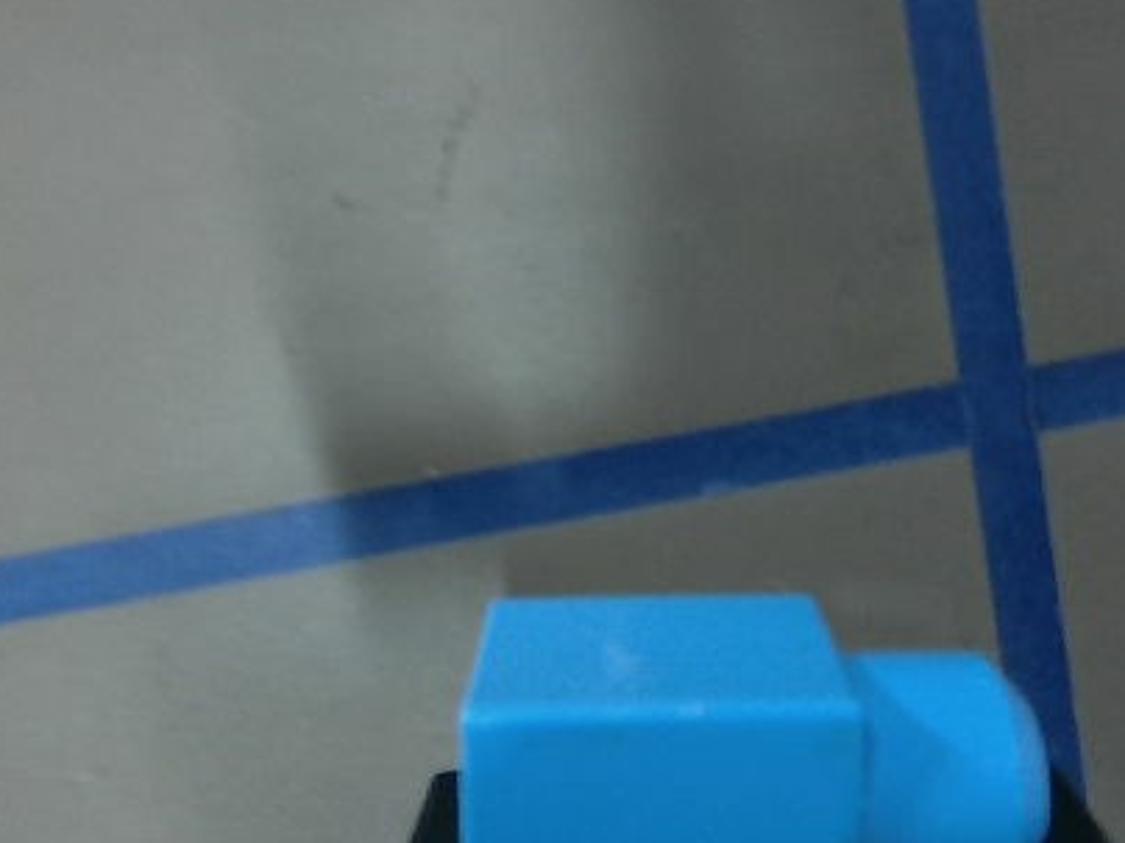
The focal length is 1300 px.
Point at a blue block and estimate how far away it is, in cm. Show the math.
Pixel: (661, 783)
Endpoints: (463, 812), (859, 812)
Apparent size = 859 - 463 = 396 px
Actual size ~ 3.8 cm
Depth = focal length * actual size / apparent size = 1300 * 3.8 / 396 = 12.5 cm
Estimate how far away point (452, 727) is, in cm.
20.4
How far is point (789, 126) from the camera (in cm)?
18.4
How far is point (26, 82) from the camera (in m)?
0.18
